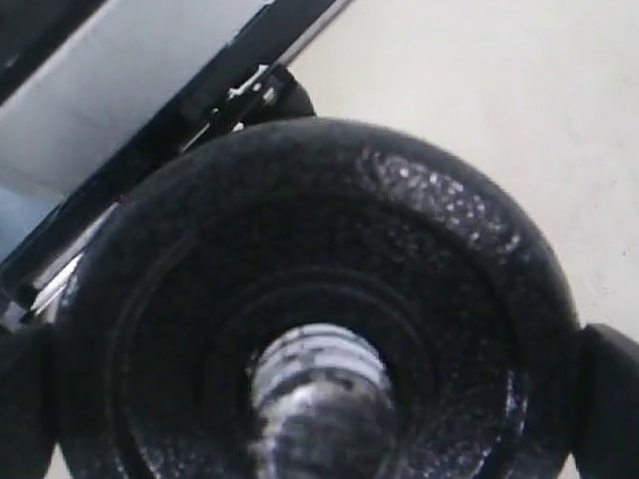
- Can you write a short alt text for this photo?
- Close-up of a black weight plate with a shiny bar end sticking out of its center, on a pale surface.
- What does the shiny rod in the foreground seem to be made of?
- Silvery metal
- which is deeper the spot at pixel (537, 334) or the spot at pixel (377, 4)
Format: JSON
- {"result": "spot at pixel (377, 4)"}
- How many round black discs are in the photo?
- There is one round black disc.
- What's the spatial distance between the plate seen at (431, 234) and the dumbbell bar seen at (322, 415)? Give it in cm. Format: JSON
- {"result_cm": 2.9}
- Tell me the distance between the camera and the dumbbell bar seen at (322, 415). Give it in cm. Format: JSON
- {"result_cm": 8.1}
